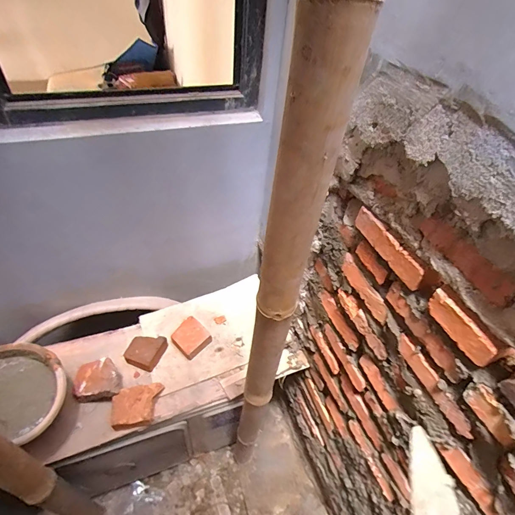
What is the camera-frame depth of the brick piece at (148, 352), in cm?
105.2
